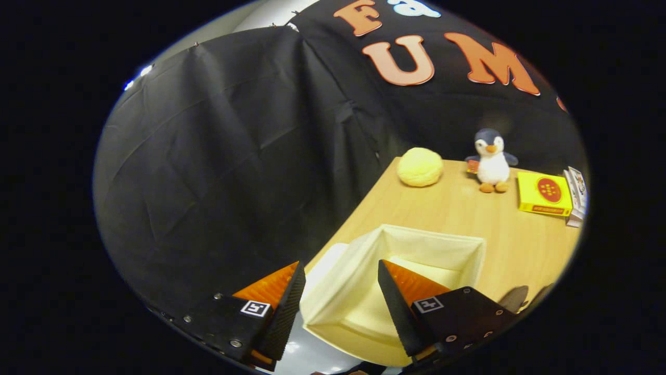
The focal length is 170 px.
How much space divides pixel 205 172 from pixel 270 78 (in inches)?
23.60

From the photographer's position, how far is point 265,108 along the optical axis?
64.3cm

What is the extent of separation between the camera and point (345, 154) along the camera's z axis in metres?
0.944

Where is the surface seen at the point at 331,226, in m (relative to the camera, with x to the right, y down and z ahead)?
(-0.046, 0.227, 1.026)

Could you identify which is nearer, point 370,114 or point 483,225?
point 483,225

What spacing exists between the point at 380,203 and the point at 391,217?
0.085 meters

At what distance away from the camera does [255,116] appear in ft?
2.035

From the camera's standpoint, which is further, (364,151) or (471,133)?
(364,151)

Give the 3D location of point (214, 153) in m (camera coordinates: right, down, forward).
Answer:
(-0.496, -0.188, 0.532)

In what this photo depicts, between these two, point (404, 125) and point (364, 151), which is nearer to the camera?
point (404, 125)

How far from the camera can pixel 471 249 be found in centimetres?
18.9

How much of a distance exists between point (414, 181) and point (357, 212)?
0.767 feet

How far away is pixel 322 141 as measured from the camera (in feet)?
2.962

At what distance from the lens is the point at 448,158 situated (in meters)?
0.726

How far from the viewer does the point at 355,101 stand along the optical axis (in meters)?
0.858

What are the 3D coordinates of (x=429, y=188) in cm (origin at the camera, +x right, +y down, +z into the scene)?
(31.8, -2.2, 54.0)

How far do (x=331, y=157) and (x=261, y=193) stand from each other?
1.463 ft

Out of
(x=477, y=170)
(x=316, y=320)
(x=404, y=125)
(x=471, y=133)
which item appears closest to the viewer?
(x=316, y=320)

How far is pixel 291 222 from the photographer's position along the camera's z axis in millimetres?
826

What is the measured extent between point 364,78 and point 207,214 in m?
1.050

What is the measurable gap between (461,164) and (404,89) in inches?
19.04

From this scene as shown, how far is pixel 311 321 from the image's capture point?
17.4 centimetres

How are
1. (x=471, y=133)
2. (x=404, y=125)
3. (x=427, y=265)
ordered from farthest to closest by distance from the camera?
(x=404, y=125) → (x=471, y=133) → (x=427, y=265)
